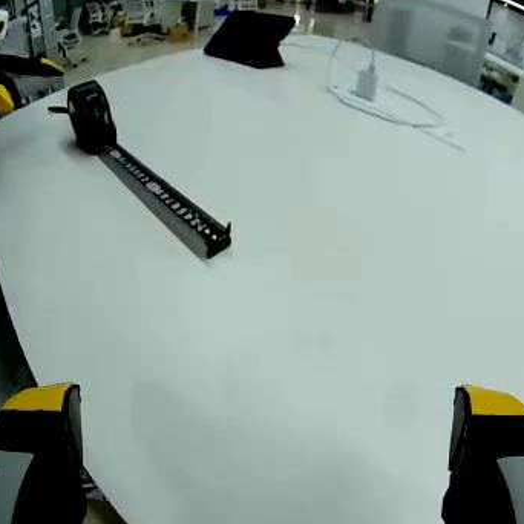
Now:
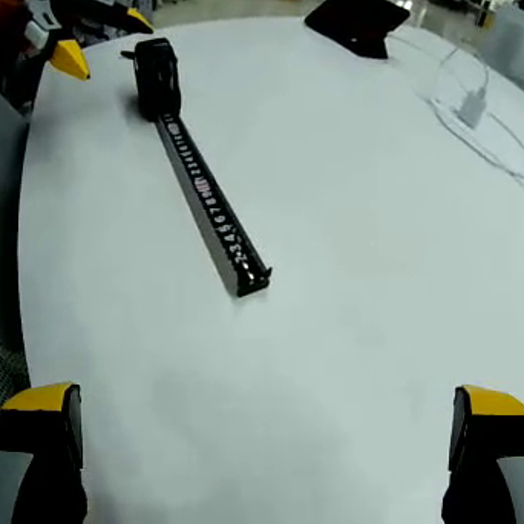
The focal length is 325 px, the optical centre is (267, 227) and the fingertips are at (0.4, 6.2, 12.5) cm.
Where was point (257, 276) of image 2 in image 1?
[220, 235]
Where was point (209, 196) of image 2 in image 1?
[161, 193]
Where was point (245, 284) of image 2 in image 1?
[212, 244]
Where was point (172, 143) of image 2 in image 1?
[118, 164]
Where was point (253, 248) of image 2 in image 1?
[210, 218]
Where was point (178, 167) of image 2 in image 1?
[127, 180]
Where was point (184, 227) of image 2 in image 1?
[144, 222]
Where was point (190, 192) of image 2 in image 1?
[144, 195]
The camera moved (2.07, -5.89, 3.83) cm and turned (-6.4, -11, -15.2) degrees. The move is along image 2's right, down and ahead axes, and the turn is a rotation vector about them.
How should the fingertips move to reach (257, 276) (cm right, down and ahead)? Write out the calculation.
In image 1: (220, 235)
Lens distortion: small
With the camera's turn undone = (220, 235) rotated by (6.4, 11, 15.2) degrees = (286, 195)
Parallax in y = 195 - 276 = -81 px
Pixels from centre = 195 - 227 = -32 px
Depth = (focal length * move down - pixels from centre * move ahead) / parallax = (325 * (-5.89) - (-32) * 3.83) / (-81) = (-1914.25 - (-122.56)) / (-81) = -1791.69 / (-81) = 22.1 cm
Right of the camera = (x - centre x) * depth / focal length = (257 - 267) * 22.1 / 325 = -0.7 cm
Down from the camera = (y - centre y) * depth / focal length = (276 - 227) * 22.1 / 325 = 3.3 cm
From the fingertips = (right, down, depth) - fingertips = (-0.7, 3.3, 22.1) - (0.4, 6.2, 12.5) = (-1.1, -2.9, 9.6) cm
Between the fingers? no
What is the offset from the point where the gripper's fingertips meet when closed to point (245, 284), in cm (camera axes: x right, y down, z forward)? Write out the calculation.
In image 1: (212, 244)
Lens distortion: small
With the camera's turn undone = (212, 244) rotated by (6.4, 11, 15.2) degrees = (276, 201)
Parallax in y = 201 - 284 = -83 px
Pixels from centre = 201 - 227 = -26 px
Depth = (focal length * move down - pixels from centre * move ahead) / parallax = (325 * (-5.89) - (-26) * 3.83) / (-83) = (-1914.25 - (-99.58)) / (-83) = -1814.67 / (-83) = 21.9 cm
Right of the camera = (x - centre x) * depth / focal length = (245 - 267) * 21.9 / 325 = -1.5 cm
Down from the camera = (y - centre y) * depth / focal length = (284 - 227) * 21.9 / 325 = 3.8 cm
From the fingertips = (right, down, depth) - fingertips = (-1.5, 3.8, 21.9) - (0.4, 6.2, 12.5) = (-1.9, -2.4, 9.4) cm
Between the fingers? no
